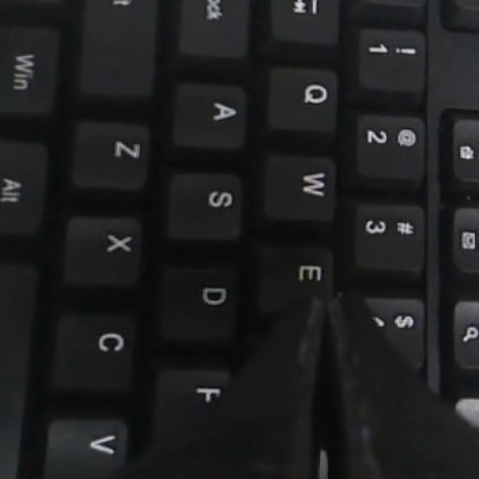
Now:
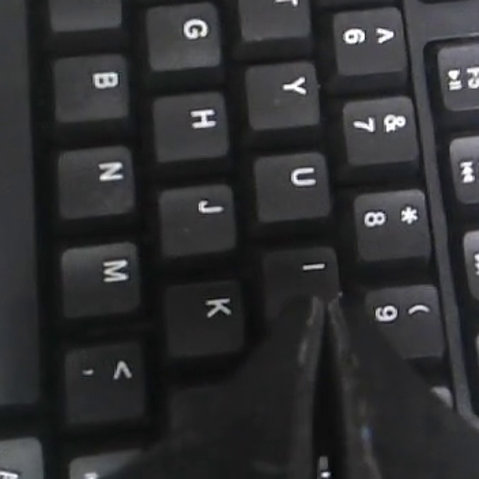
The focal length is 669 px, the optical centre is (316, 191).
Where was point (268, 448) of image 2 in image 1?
on the gripper
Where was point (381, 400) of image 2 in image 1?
on the gripper
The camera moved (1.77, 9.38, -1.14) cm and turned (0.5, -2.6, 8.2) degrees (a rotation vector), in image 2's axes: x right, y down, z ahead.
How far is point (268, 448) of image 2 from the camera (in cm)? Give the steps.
Same point in image 1: it moves with the camera, so can't triangulate
Depth by eye ≈ 6.8 cm
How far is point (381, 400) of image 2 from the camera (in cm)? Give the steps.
Same point in image 1: it moves with the camera, so can't triangulate
Depth by eye ≈ 8.0 cm
